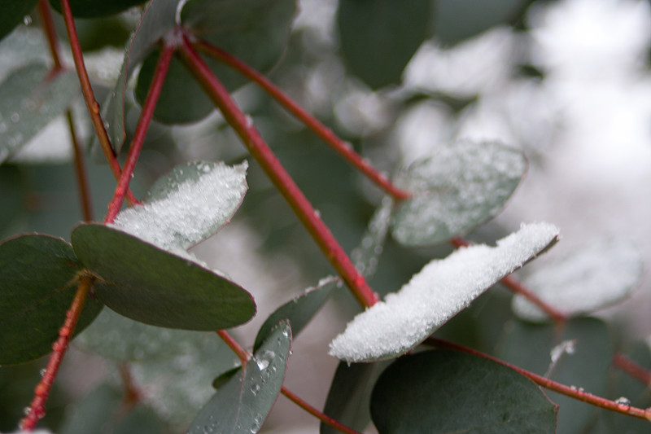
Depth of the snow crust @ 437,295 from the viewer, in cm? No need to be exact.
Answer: 12 centimeters.
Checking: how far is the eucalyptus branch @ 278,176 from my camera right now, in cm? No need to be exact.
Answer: 14 centimeters.
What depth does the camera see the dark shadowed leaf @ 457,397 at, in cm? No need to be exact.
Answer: 12 centimeters.
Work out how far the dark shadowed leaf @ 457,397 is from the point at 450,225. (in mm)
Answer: 45 millimeters.
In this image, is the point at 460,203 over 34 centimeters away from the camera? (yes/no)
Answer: No.
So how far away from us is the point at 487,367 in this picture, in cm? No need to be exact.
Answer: 12 centimeters.
